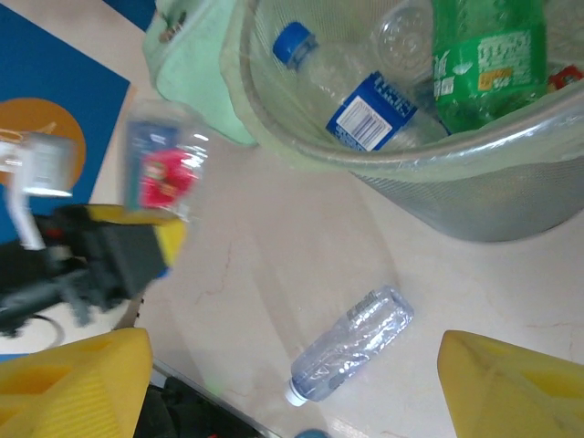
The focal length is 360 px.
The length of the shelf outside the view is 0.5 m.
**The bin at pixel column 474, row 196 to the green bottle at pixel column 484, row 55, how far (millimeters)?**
Approximately 91 mm

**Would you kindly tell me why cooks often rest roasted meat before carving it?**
Resting helps the meat keep more of its juices when it is cut.

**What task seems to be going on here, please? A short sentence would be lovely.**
Empty plastic bottles seem to be being collected into a bin.

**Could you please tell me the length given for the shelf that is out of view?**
The shelf's given length is 0.5 m.

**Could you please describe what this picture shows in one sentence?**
A pair of yellow gripper fingers reaches over a pale surface where a crumpled clear plastic bottle lies near a lined mesh bin holding other bottles, with a blurry dark device at the left.

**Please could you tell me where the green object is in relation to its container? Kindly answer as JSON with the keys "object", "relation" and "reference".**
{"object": "green bottle", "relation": "in", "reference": "mesh bin"}

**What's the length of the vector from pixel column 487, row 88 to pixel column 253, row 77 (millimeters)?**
Approximately 148 mm

